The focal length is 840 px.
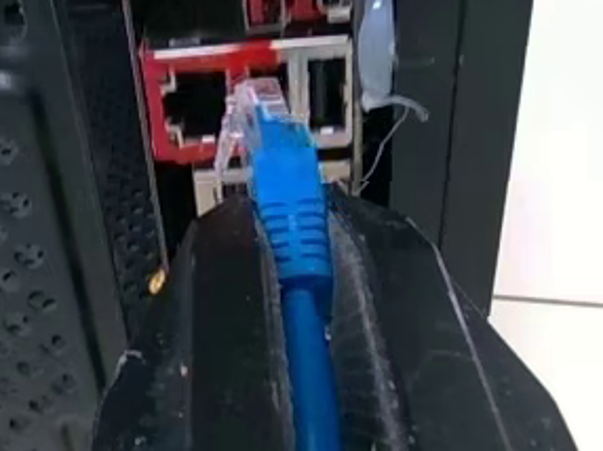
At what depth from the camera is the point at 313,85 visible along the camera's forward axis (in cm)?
12.9

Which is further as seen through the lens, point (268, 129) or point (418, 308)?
point (268, 129)

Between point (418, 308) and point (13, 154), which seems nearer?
point (418, 308)

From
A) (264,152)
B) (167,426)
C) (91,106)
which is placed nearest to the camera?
(167,426)

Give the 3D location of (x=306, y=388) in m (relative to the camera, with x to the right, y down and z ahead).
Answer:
(0.000, 0.014, 0.077)

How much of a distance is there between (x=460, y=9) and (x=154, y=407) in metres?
0.079

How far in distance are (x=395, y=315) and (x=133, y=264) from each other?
0.079 m

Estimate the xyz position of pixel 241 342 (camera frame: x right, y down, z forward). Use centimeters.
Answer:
(-0.5, 0.9, 6.8)

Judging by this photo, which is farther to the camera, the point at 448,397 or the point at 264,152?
the point at 264,152

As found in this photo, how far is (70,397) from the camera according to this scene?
0.160m

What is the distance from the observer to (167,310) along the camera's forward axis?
0.074m

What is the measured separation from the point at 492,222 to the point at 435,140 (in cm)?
2.0

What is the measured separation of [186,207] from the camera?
0.138 metres

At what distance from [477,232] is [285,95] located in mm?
42

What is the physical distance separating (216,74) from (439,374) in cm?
7.1

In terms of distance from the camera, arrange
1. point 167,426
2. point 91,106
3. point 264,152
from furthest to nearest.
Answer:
point 91,106 > point 264,152 > point 167,426

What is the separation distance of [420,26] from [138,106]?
0.044 m

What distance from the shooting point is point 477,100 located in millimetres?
129

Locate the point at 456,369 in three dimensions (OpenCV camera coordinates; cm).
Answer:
(1.2, 1.1, 6.8)

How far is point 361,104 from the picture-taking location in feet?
0.427

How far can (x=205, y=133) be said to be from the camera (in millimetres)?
129

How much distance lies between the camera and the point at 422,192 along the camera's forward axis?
0.456 feet

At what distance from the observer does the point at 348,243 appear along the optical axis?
8.2 cm
